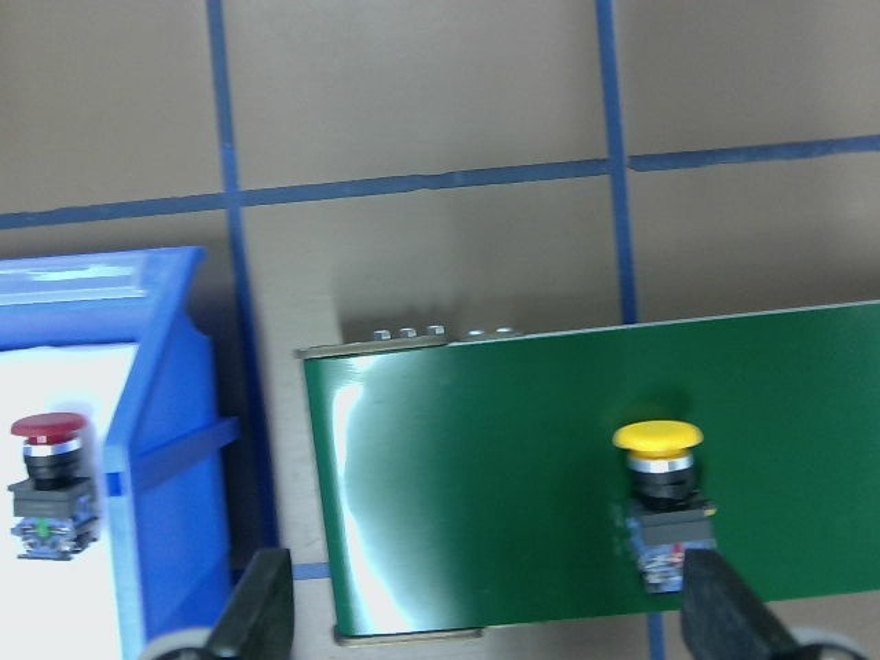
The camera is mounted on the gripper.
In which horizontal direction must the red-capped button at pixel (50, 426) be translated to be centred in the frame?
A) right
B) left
A) right
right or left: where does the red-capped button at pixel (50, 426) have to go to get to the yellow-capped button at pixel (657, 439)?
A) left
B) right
B) right
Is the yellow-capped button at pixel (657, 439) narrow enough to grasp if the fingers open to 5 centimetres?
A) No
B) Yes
B) Yes
